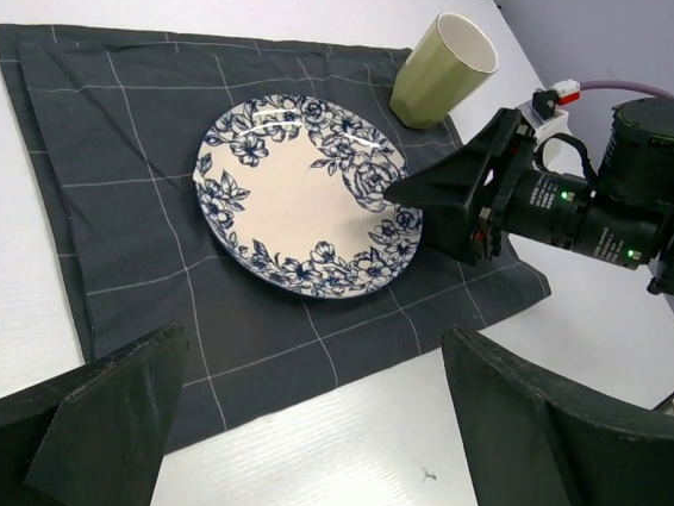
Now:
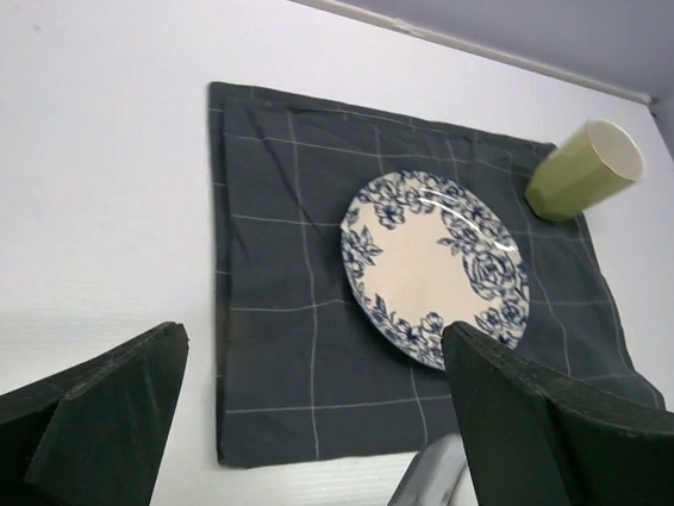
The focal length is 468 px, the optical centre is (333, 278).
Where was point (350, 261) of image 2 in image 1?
[214, 212]
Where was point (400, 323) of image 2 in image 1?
[287, 262]
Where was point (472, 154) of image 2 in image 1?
[327, 70]
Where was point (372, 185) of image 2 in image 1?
[219, 123]
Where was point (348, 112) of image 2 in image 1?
[179, 42]
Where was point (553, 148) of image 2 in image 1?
[409, 52]
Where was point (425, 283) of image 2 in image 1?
[304, 218]
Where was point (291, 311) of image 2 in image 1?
[160, 280]
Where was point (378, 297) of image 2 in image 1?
[255, 242]
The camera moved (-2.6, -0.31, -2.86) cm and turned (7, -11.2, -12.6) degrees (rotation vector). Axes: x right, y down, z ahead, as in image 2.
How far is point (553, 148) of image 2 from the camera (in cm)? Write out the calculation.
Same point in image 1: (409, 52)
Lens distortion: small
Corrected for the turn = (409, 52) rotated by (-7, 11.2, 12.6) degrees = (544, 139)
Disparity in x = 544 − 553 = -9 px, too small to triangulate
Estimated depth ≈ 64.0 cm
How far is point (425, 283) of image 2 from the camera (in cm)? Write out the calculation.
Same point in image 1: (304, 218)
Lens distortion: small
Corrected for the turn = (304, 218) rotated by (-7, 11.2, 12.6) degrees = (403, 280)
Disparity in x = 403 − 425 = -22 px
Pixels from centre = 403 − 333 = 70 px
Depth = (focal length × move right − pixels from centre × move ahead) / disparity = (468 × (-2.6) − 70 × (-2.86)) / (-22) = (-1216.8 − (-200.2)) / (-22) = -1016.6 / (-22) = 46.2 cm
